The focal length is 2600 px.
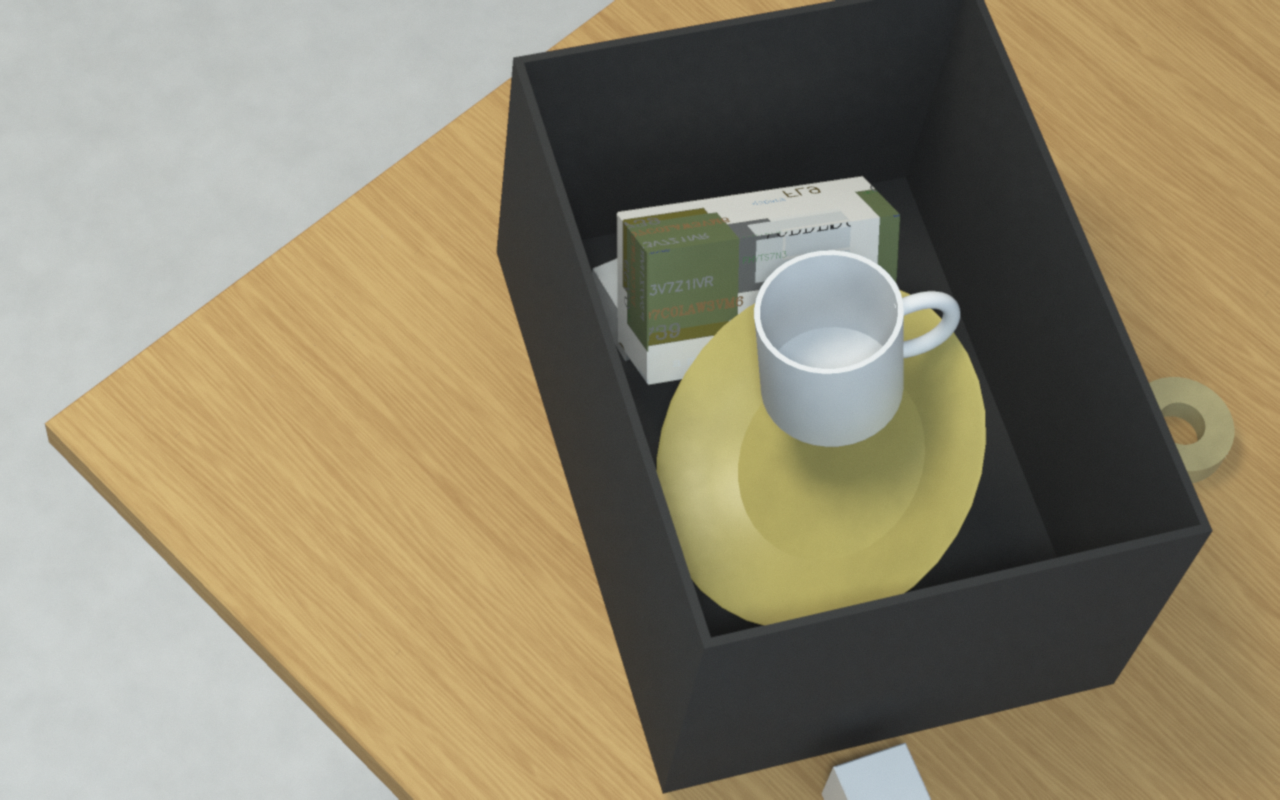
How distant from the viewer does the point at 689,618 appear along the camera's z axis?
1.41m

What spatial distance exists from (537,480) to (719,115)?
0.26 m

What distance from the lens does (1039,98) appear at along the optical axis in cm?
186.9

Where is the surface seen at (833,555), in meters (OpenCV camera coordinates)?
(0.118, 0.094, 1.579)

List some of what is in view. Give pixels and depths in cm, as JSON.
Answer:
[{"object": "box", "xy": [730, 260], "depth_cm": 161.9}]

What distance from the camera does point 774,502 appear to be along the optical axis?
1609mm

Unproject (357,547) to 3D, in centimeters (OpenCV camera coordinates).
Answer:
(-17.9, 9.3, 164.5)

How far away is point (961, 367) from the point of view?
5.088 feet

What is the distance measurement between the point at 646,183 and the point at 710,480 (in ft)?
0.73

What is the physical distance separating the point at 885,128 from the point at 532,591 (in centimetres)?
40.0

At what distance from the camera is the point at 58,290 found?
8.828ft

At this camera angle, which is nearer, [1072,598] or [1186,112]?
[1072,598]

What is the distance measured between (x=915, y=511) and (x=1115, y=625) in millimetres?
137

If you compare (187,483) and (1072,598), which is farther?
(187,483)

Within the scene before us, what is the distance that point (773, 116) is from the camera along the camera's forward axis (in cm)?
170.3

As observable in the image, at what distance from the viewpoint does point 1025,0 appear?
1912 millimetres

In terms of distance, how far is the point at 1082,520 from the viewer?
5.347 feet

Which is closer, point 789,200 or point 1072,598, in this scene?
point 1072,598
